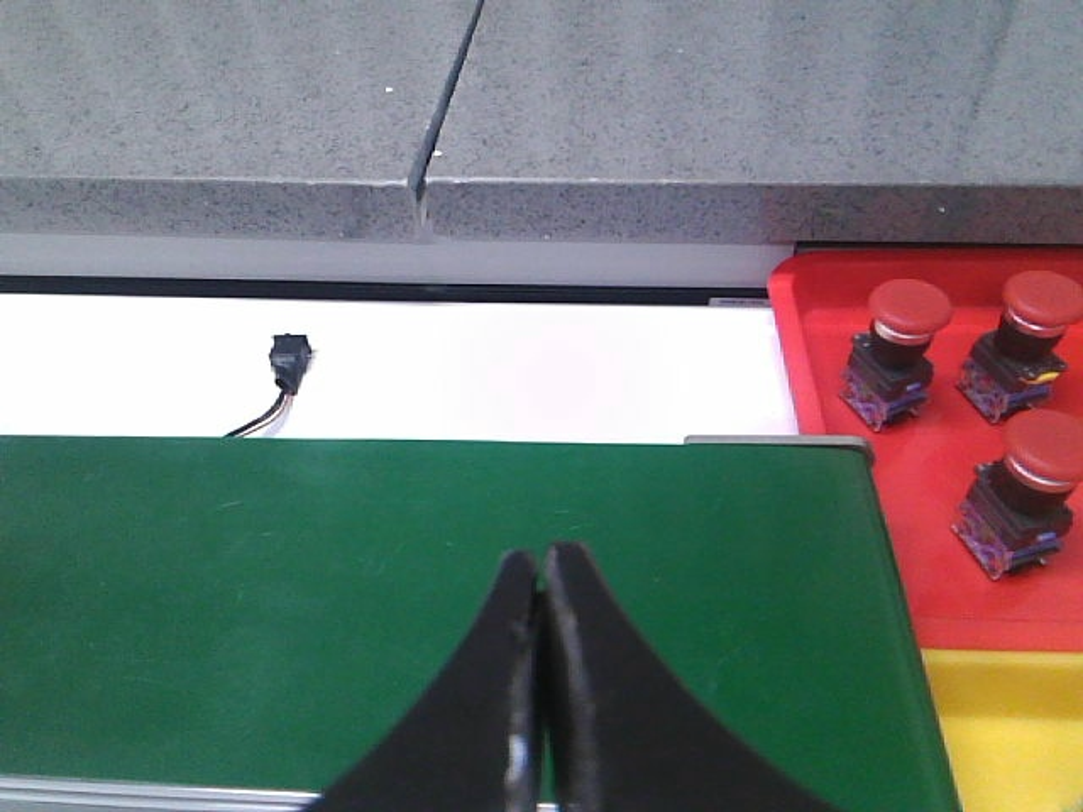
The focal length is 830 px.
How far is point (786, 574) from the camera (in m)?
0.315
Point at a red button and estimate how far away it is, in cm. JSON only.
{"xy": [1043, 296], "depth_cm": 40.0}
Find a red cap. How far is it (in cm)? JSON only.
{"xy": [1043, 440], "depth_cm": 34.2}
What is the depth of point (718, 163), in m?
0.465
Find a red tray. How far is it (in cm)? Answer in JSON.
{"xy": [1028, 609], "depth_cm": 37.1}
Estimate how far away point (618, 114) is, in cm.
50.8
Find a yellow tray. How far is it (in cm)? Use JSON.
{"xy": [1009, 706], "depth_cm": 33.6}
